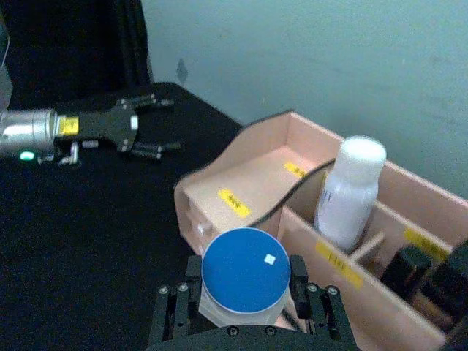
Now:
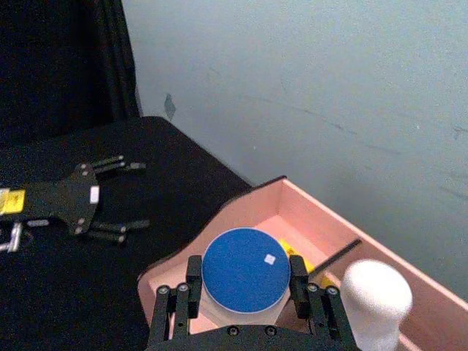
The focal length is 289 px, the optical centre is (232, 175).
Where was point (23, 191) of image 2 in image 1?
[76, 119]
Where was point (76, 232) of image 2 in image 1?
[122, 149]
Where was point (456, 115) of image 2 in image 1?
[434, 46]
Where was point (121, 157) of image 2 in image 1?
[152, 96]
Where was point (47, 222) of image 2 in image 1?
[97, 143]
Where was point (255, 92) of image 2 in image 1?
[264, 47]
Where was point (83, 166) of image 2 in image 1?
[123, 101]
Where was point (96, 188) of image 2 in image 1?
[135, 118]
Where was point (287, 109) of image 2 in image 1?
[292, 59]
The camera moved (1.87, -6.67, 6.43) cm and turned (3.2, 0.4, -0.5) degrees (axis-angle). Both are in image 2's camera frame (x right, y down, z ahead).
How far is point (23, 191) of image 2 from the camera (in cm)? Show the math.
Same point in image 1: (76, 119)
Lens distortion: small
Without the rotation = (76, 119) rotated by (-3.2, -0.4, 0.5) degrees = (75, 134)
Parallax in y = 134 - 191 = -57 px
Pixels from centre = 134 - 175 = -41 px
Depth = (focal length × move down - pixels from centre × move ahead) / parallax = (289 × (-6.67) - (-41) × 6.43) / (-57) = (-1927.63 - (-263.63)) / (-57) = -1664 / (-57) = 29.2 cm
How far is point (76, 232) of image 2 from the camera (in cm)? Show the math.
Same point in image 1: (122, 149)
Lens distortion: small
Without the rotation = (122, 149) rotated by (-3.2, -0.4, 0.5) degrees = (120, 164)
Parallax in y = 164 - 232 = -68 px
Pixels from centre = 164 - 175 = -11 px
Depth = (focal length × move down - pixels from centre × move ahead) / parallax = (289 × (-6.67) - (-11) × 6.43) / (-68) = (-1927.63 - (-70.73)) / (-68) = -1856.9 / (-68) = 27.3 cm
